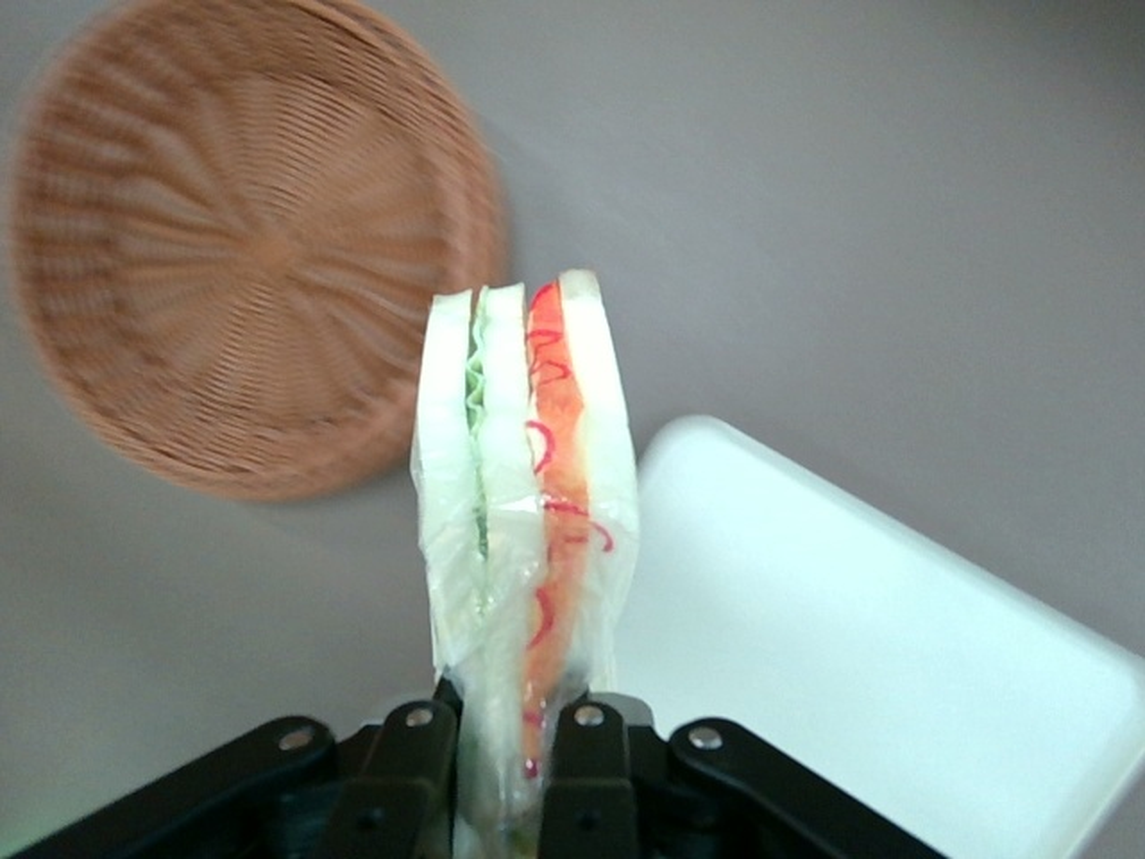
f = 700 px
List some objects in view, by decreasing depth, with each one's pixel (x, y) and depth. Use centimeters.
- white tray: [954, 704], 45.7 cm
- brown wicker basket: [237, 224], 43.3 cm

